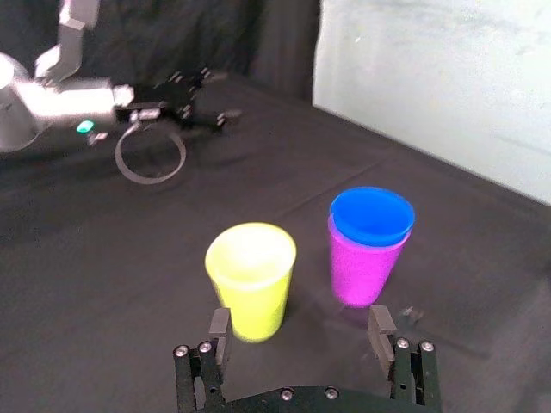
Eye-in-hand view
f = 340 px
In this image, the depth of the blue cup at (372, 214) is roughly 303 mm.
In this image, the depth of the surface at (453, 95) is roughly 723 mm.
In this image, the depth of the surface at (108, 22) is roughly 707 mm.
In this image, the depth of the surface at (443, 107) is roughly 750 mm.
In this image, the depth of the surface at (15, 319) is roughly 297 mm.
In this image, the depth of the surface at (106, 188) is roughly 459 mm.
